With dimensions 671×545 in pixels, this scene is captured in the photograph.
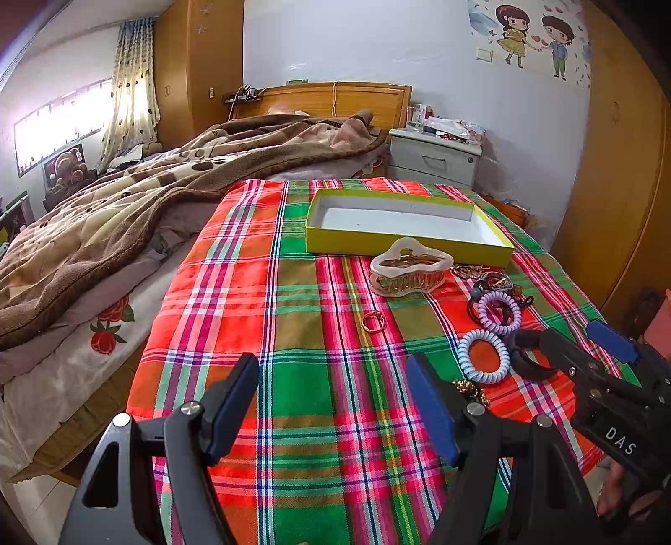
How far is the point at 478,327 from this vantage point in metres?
0.222

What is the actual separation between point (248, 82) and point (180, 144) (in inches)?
31.10

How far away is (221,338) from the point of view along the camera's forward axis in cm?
20.5

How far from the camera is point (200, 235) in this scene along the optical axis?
1.132 feet

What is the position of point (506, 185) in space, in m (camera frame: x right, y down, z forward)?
(0.880, -0.517, 1.006)

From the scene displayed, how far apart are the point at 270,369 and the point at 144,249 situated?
422mm

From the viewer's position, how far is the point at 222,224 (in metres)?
0.366

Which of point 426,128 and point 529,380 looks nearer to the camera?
point 529,380

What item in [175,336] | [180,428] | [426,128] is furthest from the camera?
[426,128]

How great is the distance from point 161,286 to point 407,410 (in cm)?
49.2

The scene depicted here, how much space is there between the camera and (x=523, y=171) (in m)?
1.035

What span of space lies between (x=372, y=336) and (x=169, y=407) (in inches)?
6.95

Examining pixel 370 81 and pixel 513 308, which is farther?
pixel 370 81

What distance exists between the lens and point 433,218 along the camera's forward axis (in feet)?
1.317

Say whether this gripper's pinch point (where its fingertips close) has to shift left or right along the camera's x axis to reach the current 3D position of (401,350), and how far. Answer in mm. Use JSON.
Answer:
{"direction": "right", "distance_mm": 57}

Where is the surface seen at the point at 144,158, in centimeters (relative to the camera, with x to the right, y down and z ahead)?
(-165.1, -114.6, 160.3)

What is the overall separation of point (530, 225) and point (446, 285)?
3.967 feet

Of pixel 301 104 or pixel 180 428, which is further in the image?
pixel 301 104

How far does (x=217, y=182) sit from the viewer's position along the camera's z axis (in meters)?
0.564

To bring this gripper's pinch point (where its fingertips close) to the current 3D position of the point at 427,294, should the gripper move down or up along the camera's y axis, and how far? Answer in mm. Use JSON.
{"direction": "up", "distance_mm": 29}

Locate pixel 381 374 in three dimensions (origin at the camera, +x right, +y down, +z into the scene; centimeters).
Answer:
(3.8, 6.5, 18.6)

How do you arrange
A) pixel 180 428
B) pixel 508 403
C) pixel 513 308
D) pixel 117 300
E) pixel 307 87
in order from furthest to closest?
pixel 307 87 > pixel 117 300 > pixel 513 308 > pixel 508 403 > pixel 180 428

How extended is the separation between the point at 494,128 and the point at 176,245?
5.107 ft

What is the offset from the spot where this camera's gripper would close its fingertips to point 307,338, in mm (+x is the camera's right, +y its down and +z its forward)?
(-20, 6, 81)

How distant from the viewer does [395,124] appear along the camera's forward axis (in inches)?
47.08

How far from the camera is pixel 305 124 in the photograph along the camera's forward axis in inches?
44.57

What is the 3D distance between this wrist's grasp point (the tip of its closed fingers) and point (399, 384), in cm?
8.0
